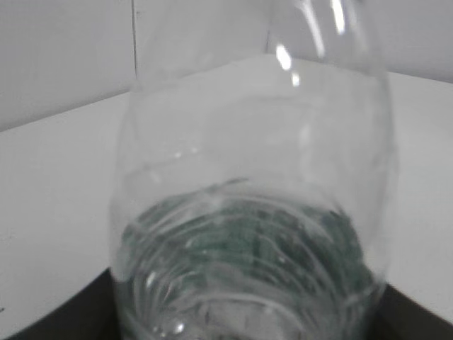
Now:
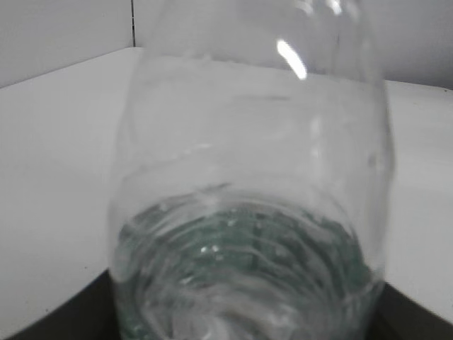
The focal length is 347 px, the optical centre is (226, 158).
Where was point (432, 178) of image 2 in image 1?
out of view
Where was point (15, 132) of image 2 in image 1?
[195, 109]
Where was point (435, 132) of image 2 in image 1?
out of view
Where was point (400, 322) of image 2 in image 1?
on the gripper
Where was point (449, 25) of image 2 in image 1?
out of view
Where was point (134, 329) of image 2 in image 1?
on the gripper
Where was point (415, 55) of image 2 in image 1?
out of view
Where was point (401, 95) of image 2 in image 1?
out of view
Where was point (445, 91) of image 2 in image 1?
out of view
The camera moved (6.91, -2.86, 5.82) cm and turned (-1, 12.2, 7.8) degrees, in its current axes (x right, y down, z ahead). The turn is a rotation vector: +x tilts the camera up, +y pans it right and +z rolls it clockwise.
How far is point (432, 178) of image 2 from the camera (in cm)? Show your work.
Match in image 1: out of view, so can't triangulate
Depth ~ 32.4 cm
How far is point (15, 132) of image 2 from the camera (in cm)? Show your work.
Match in image 1: (195, 109)
Lens distortion: small
With the camera's turn undone = (195, 109) rotated by (1, -12.2, -7.8) degrees = (111, 111)
Disparity in x = 111 - 15 = 96 px
Pixels from centre = 111 - 226 = -115 px
Depth = (focal length * move right - pixels from centre * move ahead) / disparity = (347 * 6.91 - (-115) * 5.82) / 96 = (2397.77 - (-669.3)) / 96 = 3067.07 / 96 = 31.9 cm
